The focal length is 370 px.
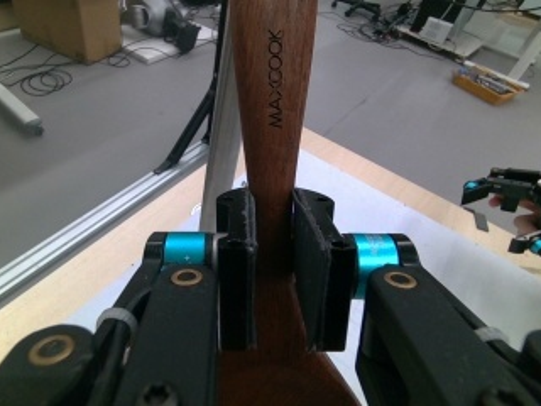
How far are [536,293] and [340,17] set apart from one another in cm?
330.9

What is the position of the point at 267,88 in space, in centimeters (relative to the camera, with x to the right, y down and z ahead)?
(-0.1, -2.9, 9.4)

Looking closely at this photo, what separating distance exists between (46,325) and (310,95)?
204.9cm

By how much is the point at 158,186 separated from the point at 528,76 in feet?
10.533

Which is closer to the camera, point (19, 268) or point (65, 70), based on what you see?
point (19, 268)

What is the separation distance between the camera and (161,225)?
524 mm

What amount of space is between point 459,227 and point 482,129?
1972 mm

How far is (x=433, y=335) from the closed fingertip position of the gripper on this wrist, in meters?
0.064

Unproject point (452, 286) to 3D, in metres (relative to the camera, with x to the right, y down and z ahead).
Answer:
(0.265, 0.123, 0.565)

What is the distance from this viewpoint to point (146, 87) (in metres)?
1.943

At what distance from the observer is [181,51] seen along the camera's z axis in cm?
225.6

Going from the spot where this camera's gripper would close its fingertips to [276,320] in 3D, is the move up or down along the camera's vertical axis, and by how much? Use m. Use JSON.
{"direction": "down", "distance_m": 0.028}

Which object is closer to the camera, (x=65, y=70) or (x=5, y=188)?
(x=5, y=188)

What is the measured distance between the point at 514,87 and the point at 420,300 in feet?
10.950

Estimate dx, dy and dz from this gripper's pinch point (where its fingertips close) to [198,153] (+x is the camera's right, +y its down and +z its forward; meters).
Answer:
(-0.324, -0.231, 1.509)

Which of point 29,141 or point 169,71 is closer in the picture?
point 29,141

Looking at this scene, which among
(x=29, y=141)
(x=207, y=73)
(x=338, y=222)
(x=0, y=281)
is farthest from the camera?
(x=207, y=73)

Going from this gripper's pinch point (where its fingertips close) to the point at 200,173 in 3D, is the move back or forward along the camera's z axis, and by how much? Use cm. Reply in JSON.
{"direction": "forward", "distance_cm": 51.3}

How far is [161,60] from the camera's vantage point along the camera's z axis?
2.181m

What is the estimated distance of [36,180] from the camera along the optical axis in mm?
1327

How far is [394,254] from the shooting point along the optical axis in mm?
79

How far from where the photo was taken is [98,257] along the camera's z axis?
46.5cm

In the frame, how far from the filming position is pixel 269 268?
0.362 feet

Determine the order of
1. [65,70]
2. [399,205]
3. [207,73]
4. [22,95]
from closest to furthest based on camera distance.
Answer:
[399,205]
[22,95]
[65,70]
[207,73]

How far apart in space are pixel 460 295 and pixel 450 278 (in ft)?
0.096

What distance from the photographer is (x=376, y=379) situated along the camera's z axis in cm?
7.1

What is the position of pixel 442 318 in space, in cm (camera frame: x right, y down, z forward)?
(2.7, 1.8, 6.0)
